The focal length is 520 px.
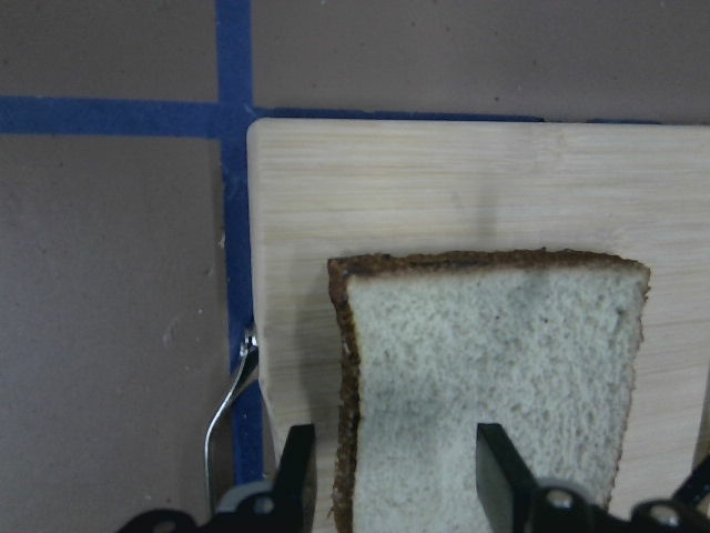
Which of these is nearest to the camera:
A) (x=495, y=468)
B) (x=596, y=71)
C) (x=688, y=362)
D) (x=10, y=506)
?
(x=495, y=468)

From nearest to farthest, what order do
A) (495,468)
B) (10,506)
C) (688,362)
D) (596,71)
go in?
(495,468)
(10,506)
(596,71)
(688,362)

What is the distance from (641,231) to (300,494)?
150mm

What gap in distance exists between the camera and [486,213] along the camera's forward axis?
0.168 m

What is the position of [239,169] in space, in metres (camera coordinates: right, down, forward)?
(-0.036, -0.029, 0.156)

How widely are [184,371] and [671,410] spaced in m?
0.188

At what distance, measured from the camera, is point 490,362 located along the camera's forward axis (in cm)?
16.2

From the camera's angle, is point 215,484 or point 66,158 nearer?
point 66,158

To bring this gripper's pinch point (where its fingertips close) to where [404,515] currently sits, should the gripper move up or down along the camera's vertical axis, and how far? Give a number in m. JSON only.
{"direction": "down", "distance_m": 0.022}

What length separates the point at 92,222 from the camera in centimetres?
14.8

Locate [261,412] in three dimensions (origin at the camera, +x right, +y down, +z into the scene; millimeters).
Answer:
(-32, 49, 173)

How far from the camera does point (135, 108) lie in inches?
5.72

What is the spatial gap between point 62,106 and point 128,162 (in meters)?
0.022

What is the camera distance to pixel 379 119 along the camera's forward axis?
6.48 inches

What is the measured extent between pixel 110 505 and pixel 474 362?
0.411 ft

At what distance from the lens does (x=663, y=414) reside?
206 mm

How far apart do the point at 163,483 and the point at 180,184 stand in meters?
0.097

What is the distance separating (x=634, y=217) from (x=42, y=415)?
0.206 meters

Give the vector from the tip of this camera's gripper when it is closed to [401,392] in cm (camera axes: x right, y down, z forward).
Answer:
(0.1, -2.0, -0.5)

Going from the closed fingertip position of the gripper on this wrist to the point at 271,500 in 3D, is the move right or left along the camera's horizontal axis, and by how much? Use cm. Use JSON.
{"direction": "left", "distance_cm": 3.0}

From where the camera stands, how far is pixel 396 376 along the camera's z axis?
154mm

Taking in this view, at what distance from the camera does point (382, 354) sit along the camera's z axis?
151 millimetres

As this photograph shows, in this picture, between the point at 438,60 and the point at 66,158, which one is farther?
the point at 438,60

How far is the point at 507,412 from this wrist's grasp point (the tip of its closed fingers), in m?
0.039

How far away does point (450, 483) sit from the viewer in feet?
0.549

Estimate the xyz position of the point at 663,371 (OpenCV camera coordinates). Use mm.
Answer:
(120, 41, 202)

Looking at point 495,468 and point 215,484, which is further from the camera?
point 215,484
